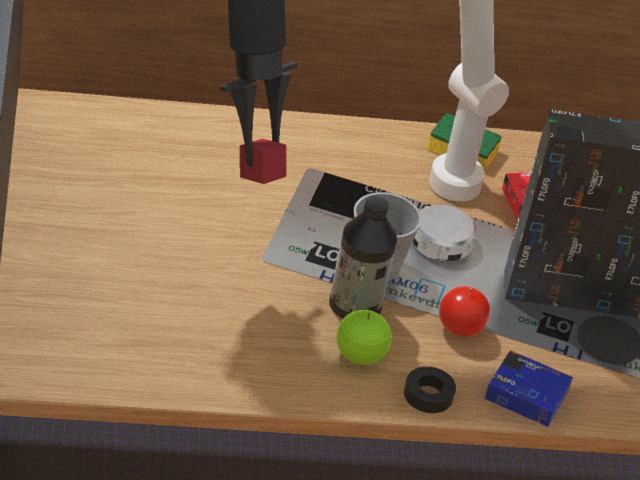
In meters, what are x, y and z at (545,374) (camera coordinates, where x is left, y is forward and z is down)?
(-0.285, 2.535, 0.170)

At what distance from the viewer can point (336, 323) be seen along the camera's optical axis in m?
2.590

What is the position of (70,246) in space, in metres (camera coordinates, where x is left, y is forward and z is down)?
(0.326, 2.627, 0.009)

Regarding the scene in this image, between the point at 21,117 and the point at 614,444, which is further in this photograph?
the point at 21,117

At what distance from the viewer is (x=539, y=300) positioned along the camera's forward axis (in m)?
2.669

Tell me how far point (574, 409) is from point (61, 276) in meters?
0.676

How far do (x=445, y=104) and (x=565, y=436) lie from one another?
2.621 ft

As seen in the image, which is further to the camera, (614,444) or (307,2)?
(307,2)

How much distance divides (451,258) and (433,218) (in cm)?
6.1

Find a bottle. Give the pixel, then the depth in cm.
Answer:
[364, 260], 252.5 cm

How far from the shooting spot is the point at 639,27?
306.5cm

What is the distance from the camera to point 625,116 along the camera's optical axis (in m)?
3.180

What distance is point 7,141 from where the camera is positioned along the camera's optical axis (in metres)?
2.473

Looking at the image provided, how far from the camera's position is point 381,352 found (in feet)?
8.237

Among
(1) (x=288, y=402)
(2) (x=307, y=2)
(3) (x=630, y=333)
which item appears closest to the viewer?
(1) (x=288, y=402)

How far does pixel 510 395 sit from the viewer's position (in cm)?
250.2

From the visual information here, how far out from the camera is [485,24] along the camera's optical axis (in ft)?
8.538

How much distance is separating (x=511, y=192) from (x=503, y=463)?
70.5cm
